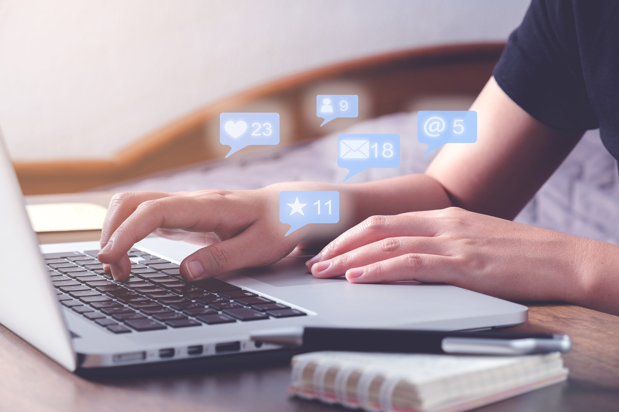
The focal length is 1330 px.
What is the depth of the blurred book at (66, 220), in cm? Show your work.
Opposite edges: (28, 216), (106, 211)
True span ≈ 8.4 cm
Apparent span = √((106 - 28)² + (216 - 211)²) = 78 px
Depth = focal length · true span / apparent span = 1330 · 8.4 / 78 = 143.2 cm
